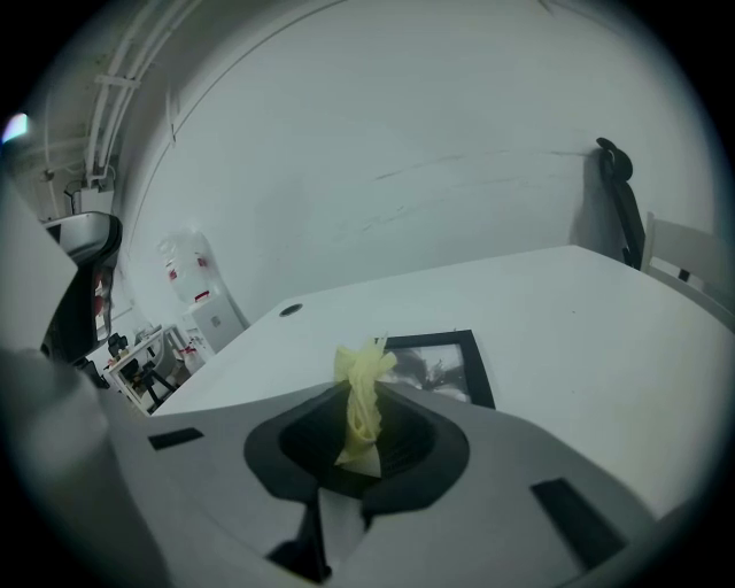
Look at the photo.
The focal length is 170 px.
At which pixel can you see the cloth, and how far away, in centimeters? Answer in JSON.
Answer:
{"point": [362, 396], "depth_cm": 9.7}
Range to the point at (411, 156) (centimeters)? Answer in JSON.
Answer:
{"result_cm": 51.2}
